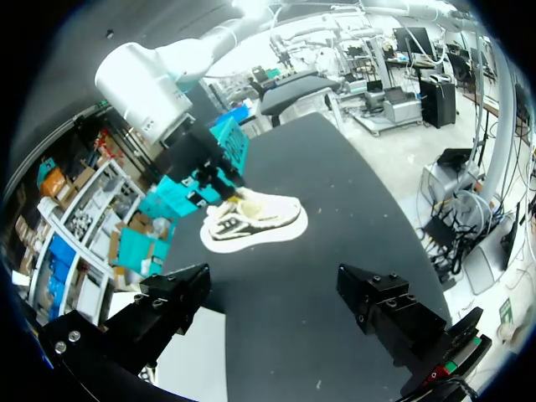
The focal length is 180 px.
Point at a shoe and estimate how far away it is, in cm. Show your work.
Pixel: (265, 213)
Endpoints: (246, 188), (257, 244)
Span in the image = √((257 - 246)² + (244 - 188)²) = 57 px
Actual span ≈ 12.1 cm
Distance from the camera = focal length · actual span / span in the image = 180 · 12.1 / 57 = 38.2 cm
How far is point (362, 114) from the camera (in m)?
1.823
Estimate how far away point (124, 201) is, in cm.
180.2
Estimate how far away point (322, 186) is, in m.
0.403
